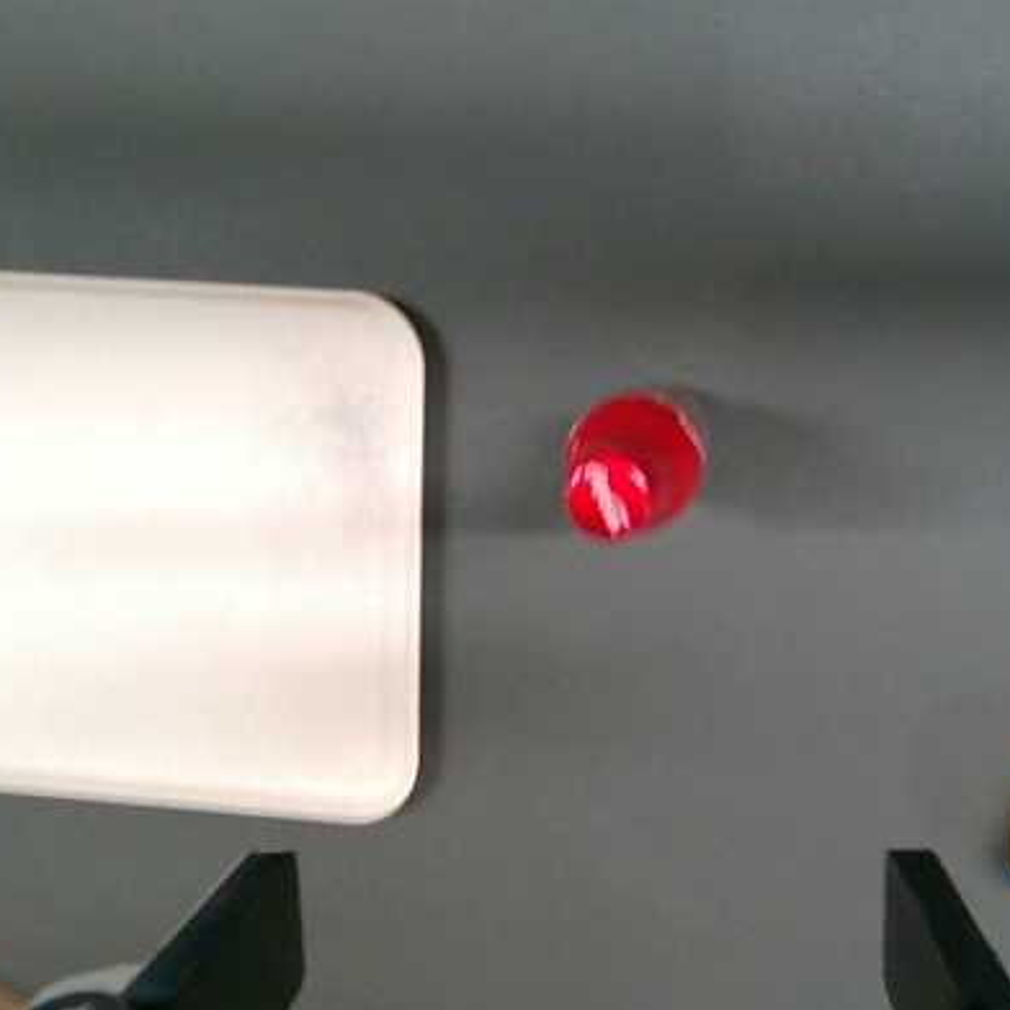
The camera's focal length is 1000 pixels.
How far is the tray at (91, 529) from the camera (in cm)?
51.8
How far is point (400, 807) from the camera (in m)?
0.514
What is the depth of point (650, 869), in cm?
51.2
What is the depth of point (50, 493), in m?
0.492
